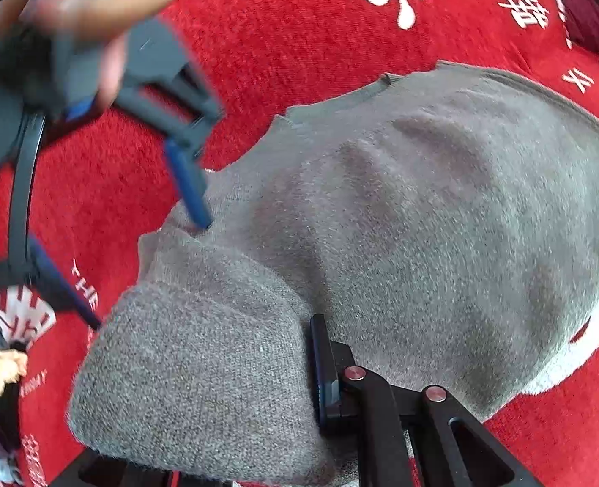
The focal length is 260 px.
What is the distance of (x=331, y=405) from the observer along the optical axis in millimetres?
65

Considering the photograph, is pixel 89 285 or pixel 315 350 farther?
pixel 89 285

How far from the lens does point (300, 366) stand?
0.275ft

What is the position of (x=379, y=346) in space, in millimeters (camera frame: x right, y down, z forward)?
(33, 42, 98)

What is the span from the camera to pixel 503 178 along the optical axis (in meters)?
0.09

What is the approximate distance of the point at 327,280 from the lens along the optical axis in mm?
115

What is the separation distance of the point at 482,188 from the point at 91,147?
424 millimetres

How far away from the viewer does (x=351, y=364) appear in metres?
0.08

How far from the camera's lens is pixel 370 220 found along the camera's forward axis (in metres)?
0.12

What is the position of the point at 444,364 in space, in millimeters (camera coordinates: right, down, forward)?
(58, 47, 84)

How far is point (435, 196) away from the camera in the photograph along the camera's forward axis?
10.9 centimetres

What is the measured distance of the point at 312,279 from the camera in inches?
4.66

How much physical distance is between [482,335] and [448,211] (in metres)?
0.06

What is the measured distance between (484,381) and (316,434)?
0.07 m

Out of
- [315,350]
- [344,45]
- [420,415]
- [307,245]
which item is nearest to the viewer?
[420,415]

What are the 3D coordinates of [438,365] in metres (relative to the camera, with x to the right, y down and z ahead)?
(0.055, 0.047, 0.084)

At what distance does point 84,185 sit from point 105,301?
174mm

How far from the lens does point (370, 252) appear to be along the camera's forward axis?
112 mm

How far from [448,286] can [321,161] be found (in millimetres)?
106

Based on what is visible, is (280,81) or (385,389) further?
(280,81)

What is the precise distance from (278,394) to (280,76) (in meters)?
0.25

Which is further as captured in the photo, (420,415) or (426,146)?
(426,146)

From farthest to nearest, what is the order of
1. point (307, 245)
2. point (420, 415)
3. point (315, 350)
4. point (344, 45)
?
point (344, 45) > point (307, 245) > point (315, 350) > point (420, 415)
